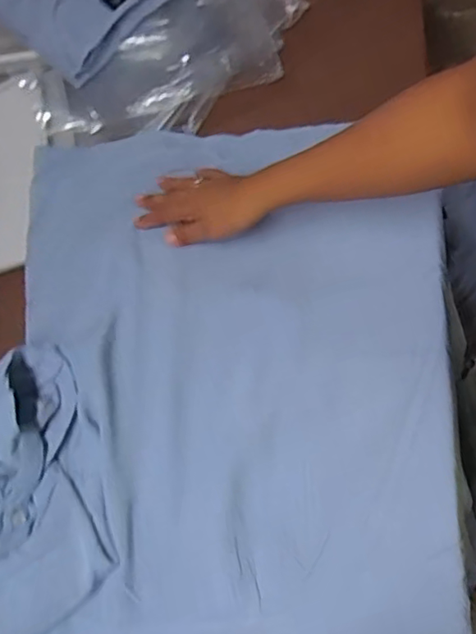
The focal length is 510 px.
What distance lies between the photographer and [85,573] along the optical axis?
0.449 metres

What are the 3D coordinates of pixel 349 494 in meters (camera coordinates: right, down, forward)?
(0.102, 0.163, 0.438)

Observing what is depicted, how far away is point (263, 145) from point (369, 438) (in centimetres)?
36.6

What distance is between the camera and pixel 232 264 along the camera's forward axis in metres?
0.568

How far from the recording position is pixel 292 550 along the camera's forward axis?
0.421 m

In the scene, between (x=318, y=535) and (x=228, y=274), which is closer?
(x=318, y=535)

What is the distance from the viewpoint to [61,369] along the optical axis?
1.797 ft

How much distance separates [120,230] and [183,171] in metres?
0.098

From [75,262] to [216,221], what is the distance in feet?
0.524

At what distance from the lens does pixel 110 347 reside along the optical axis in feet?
1.782

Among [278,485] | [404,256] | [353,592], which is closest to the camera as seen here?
[353,592]

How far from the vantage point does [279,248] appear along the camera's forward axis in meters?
0.565

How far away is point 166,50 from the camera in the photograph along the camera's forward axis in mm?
727

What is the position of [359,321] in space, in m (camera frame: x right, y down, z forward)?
(0.126, 0.007, 0.511)

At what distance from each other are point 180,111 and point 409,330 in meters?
0.384

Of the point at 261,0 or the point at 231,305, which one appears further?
the point at 261,0

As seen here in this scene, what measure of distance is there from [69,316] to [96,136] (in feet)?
0.784

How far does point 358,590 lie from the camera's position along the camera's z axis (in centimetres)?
38.9

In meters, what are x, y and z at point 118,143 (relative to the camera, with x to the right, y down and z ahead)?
(-0.122, -0.187, 0.670)

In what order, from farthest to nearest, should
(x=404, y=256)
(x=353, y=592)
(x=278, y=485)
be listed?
(x=404, y=256) > (x=278, y=485) > (x=353, y=592)

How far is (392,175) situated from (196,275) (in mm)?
228

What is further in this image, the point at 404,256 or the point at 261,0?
the point at 261,0

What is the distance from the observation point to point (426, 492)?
420 millimetres
